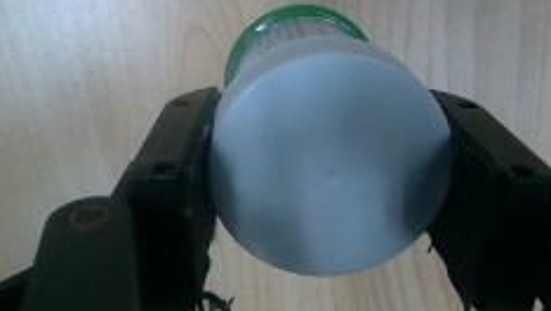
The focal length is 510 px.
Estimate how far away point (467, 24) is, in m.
0.206
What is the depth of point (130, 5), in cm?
19.4
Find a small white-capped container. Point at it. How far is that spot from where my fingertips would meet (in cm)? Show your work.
Where the fingertips would meet: at (308, 137), depth: about 11.2 cm
Small white-capped container: at (330, 168), depth: about 8.1 cm
Ahead = object depth - fingertip depth = 8.1 - 11.2 = -3.1 cm
Right of the fingertips: about 0.1 cm
Down from the fingertips: about 0.3 cm
Total distance = sqrt(ahead^2 + right^2 + down^2) = sqrt((-3.1)^2 + 0.1^2 + 0.3^2) = 3.1 cm
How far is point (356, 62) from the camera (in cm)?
7.8
